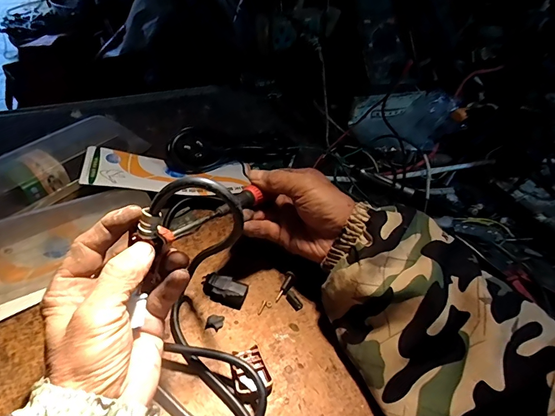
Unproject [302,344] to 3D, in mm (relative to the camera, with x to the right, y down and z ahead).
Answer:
(23, 129, 359)

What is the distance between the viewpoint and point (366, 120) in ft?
2.08

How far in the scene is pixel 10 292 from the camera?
1.185 feet

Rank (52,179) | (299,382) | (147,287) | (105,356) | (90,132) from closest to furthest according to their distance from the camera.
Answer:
(105,356) < (147,287) < (299,382) < (52,179) < (90,132)

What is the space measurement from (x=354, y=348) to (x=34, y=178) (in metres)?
0.39

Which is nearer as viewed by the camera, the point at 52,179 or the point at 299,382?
the point at 299,382

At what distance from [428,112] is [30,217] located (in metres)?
0.54

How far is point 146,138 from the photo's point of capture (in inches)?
21.66

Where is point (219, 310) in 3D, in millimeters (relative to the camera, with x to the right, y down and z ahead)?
(-57, 101, 374)

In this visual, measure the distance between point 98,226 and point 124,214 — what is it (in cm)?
2.1

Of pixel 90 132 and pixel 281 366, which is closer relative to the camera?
pixel 281 366

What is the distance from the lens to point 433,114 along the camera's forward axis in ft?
1.91

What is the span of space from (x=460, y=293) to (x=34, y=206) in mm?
458

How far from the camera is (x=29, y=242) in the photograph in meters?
0.37

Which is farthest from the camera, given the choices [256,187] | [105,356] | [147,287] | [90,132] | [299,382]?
[90,132]

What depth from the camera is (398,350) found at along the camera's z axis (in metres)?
0.31

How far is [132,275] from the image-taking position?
0.801ft

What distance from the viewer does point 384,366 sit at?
0.31 m

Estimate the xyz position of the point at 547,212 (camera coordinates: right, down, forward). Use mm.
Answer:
(336, 6, 473)

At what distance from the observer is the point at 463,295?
311 millimetres

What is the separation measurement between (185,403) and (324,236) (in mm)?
186

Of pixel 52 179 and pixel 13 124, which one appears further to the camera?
pixel 13 124

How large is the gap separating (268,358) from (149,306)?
127 millimetres
